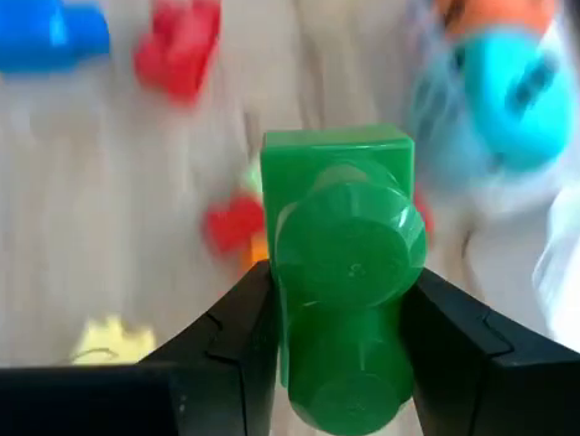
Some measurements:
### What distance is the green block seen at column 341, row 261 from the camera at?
roughly 0.073 metres

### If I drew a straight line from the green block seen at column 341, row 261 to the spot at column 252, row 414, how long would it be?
roughly 0.031 metres

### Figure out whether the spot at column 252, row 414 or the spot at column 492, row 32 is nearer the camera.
the spot at column 252, row 414

